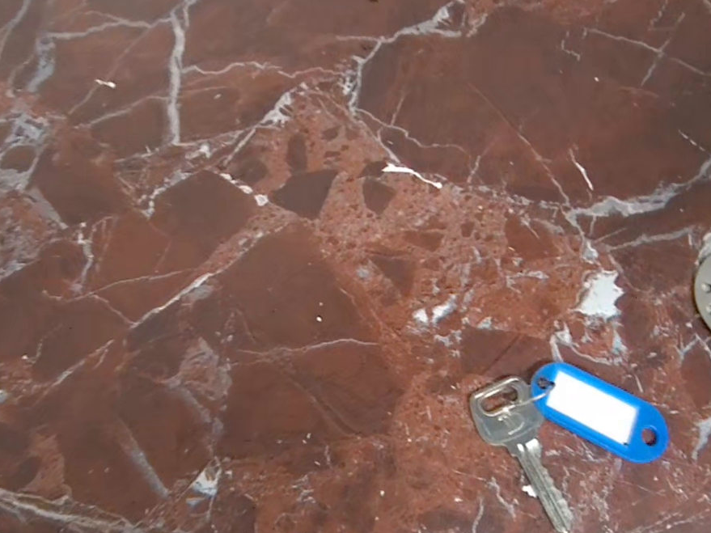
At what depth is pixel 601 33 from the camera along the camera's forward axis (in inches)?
11.27

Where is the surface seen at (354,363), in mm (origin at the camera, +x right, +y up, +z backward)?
(-2, -38, -226)

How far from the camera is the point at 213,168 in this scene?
26.2cm

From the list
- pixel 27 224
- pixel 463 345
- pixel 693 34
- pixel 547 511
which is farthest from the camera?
pixel 693 34

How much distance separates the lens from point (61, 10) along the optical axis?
0.304 m

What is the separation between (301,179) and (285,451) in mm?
117

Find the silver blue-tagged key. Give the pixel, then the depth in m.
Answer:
(596, 412), 0.215 m

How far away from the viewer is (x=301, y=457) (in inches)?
8.30

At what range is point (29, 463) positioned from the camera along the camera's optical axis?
0.209 metres

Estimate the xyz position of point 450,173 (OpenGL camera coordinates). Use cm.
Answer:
(4.1, 3.8, -25.9)

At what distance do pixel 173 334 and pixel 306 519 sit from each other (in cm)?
9.2

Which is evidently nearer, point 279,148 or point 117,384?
point 117,384

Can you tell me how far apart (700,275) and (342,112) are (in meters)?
0.164

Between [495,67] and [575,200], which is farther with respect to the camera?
[495,67]

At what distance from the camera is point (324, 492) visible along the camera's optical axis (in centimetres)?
20.6

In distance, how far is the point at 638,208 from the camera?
0.824ft

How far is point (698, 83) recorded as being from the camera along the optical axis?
0.899ft

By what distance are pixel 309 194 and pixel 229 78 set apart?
0.079m
